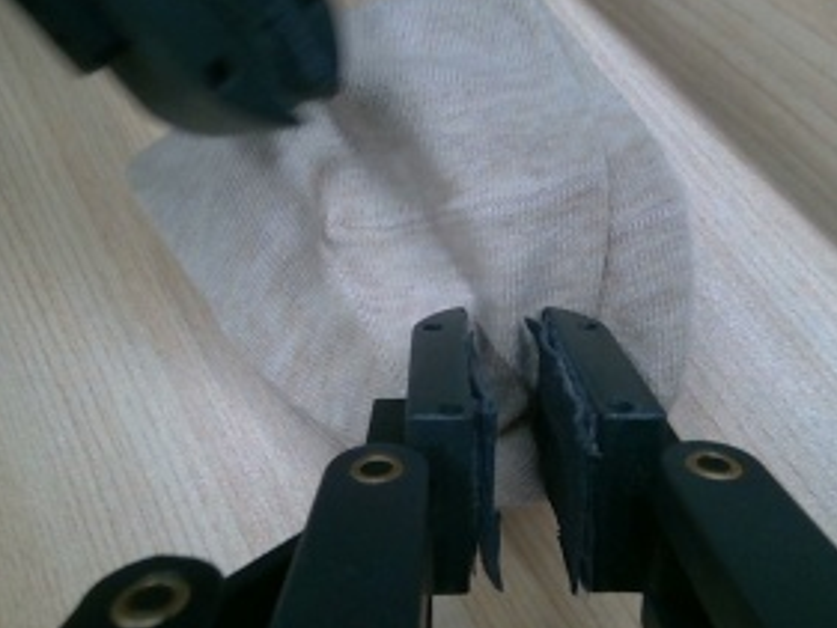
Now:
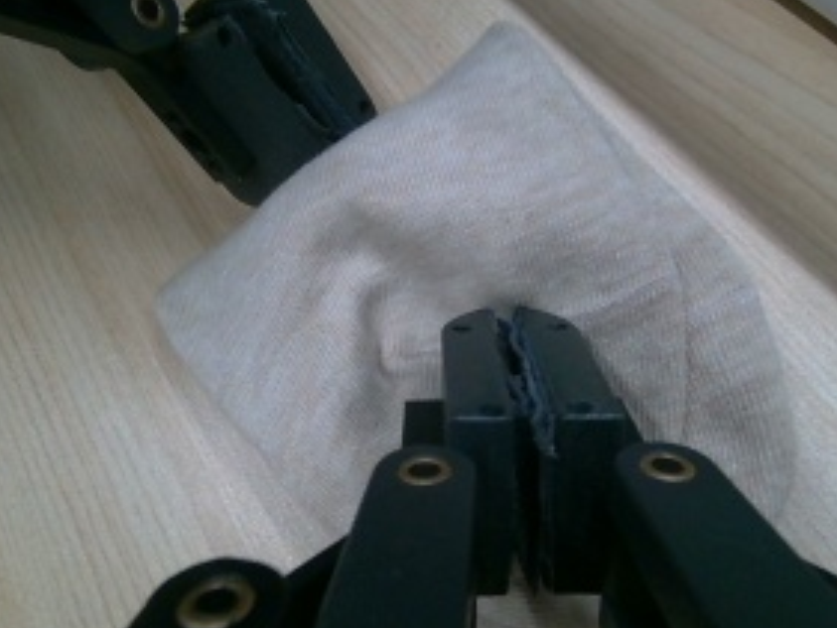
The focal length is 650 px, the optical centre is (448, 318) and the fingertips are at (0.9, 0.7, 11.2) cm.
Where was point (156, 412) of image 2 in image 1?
[147, 312]
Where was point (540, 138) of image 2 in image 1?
[495, 39]
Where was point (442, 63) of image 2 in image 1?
out of view
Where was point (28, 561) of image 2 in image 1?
[27, 447]
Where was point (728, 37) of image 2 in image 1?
out of view
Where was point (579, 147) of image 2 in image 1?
[529, 49]
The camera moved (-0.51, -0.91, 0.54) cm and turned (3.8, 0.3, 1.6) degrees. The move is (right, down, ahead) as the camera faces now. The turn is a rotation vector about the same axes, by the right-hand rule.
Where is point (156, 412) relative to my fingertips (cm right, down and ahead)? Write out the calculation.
Match in image 1: (147, 312)
Lens distortion: small
Corrected for the turn = (147, 312) rotated by (-3.8, -0.3, -1.6) degrees = (143, 364)
Shift in y = 364 - 412 = -48 px
Pixels from centre = 364 - 318 = 46 px
Depth = (focal length * move down - pixels from centre * move ahead) / shift = (650 * (-0.91) - 46 * 0.54) / (-48) = (-591.5 - 24.84) / (-48) = -616.34 / (-48) = 12.8 cm
Right of the camera = (x - centre x) * depth / focal length = (156 - 448) * 12.8 / 650 = -5.8 cm
Down from the camera = (y - centre y) * depth / focal length = (412 - 318) * 12.8 / 650 = 1.9 cm
Offset = (right, down, depth) - fingertips = (-5.8, 1.9, 12.8) - (0.9, 0.7, 11.2) = (-6.7, 1.2, 1.6) cm
Would closing now pinch that exact spot? no
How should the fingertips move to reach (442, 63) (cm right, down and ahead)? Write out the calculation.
Match in image 1: out of view, so can't triangulate
Depth by eye: about 15.2 cm
Right of the camera = (x - centre x) * depth / focal length = (442 - 448) * 15.2 / 650 = -0.1 cm
Down from the camera = (y - centre y) * depth / focal length = (63 - 318) * 15.2 / 650 = -6.0 cm
Offset = (right, down, depth) - fingertips = (-0.1, -6.0, 15.2) - (0.9, 0.7, 11.2) = (-1.0, -6.7, 4.0) cm
Would closing now pinch that exact spot? no
